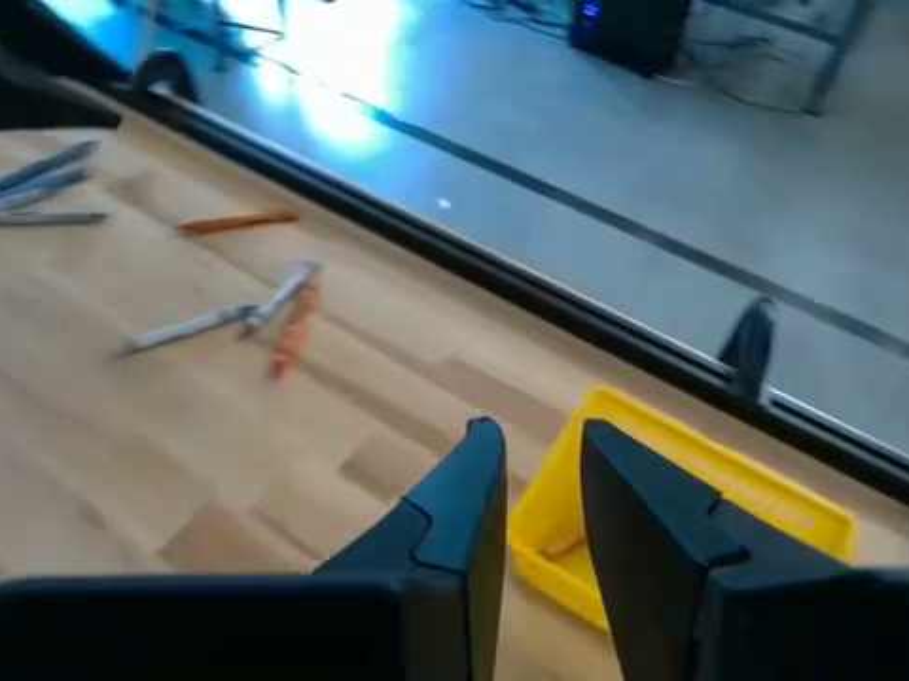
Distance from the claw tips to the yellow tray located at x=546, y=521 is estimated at 23.5 centimetres.
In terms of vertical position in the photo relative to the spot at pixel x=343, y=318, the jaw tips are further down.
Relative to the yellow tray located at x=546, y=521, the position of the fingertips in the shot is higher.
